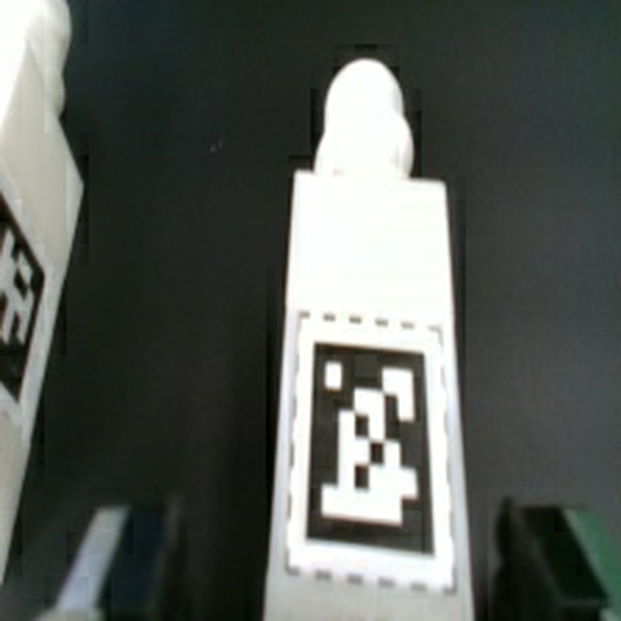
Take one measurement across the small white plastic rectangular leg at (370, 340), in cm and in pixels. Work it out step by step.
True size ≈ 3.0 cm
Edges: (284, 340), (453, 340)
Size in the image = 453 − 284 = 169 px
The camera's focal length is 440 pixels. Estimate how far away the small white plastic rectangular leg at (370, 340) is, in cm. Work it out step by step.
Distance = focal length × true size ÷ size in the image = 440 × 3.0 ÷ 169 = 7.8 cm
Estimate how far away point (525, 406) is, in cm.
10.7
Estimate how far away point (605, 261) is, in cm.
12.1
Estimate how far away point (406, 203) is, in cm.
8.8
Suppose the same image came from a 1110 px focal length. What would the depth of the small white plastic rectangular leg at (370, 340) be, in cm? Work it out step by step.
Distance = focal length × true size ÷ size in the image = 1110 × 3.0 ÷ 169 = 19.7 cm
